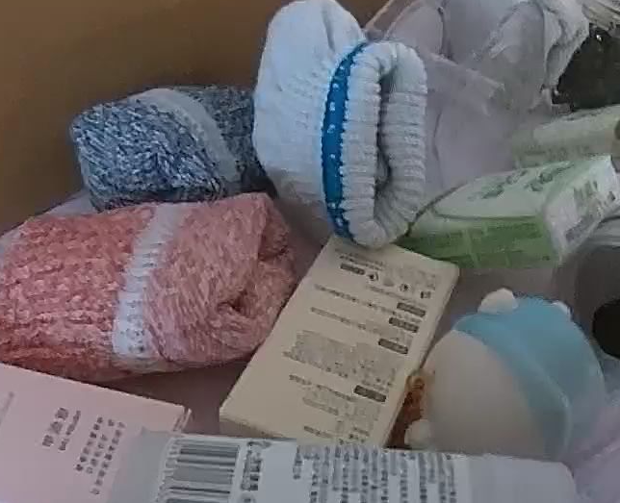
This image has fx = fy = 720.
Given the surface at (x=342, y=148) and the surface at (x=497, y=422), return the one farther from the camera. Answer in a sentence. The surface at (x=342, y=148) is farther.
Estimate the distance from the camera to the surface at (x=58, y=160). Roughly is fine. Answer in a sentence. It's about 25 cm away.
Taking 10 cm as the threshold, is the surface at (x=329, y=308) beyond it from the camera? yep
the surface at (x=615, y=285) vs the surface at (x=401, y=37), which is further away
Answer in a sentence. The surface at (x=401, y=37) is the farther one.
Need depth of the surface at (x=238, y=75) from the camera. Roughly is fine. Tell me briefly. Looks like 28 cm.
